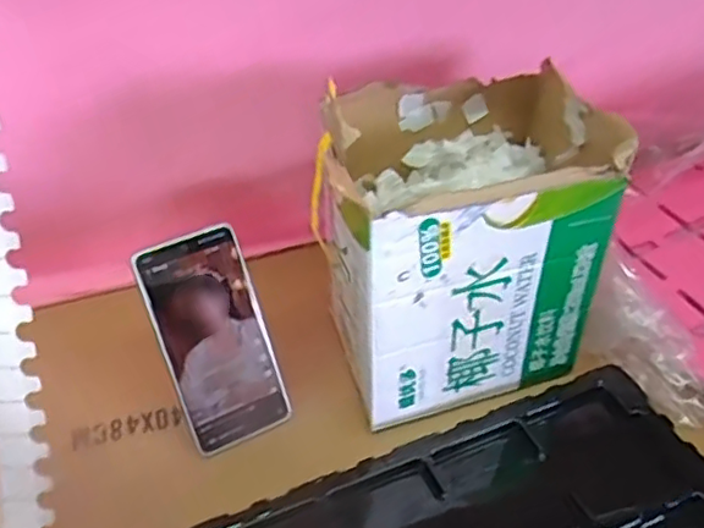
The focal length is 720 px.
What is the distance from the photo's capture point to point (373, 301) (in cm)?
47.3

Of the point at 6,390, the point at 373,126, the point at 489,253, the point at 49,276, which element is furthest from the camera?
the point at 49,276

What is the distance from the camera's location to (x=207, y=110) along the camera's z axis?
2.605 ft

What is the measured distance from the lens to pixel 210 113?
79.2cm

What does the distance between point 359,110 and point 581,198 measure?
17.4cm

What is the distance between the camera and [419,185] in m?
0.55

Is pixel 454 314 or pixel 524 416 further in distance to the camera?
pixel 524 416

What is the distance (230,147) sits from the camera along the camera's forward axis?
791 mm

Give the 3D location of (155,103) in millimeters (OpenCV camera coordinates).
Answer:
(-217, -178, 799)

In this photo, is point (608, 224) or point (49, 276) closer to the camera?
point (608, 224)

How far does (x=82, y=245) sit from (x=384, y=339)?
16.92 inches

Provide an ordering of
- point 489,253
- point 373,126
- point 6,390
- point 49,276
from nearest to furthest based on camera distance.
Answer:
point 6,390 < point 489,253 < point 373,126 < point 49,276

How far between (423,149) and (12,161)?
466mm

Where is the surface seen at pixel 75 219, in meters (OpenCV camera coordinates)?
(-0.302, -0.049, 0.787)

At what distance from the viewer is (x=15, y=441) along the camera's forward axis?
1.300 ft

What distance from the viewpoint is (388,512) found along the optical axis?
0.69 m

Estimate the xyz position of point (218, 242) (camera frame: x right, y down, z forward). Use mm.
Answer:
(-99, -16, 532)

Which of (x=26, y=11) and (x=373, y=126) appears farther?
(x=26, y=11)

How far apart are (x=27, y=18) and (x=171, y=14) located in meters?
0.33

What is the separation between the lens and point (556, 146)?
570 millimetres

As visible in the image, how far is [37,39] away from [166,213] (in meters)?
0.24

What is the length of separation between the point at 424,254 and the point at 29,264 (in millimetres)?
484

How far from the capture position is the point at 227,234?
1.754 feet
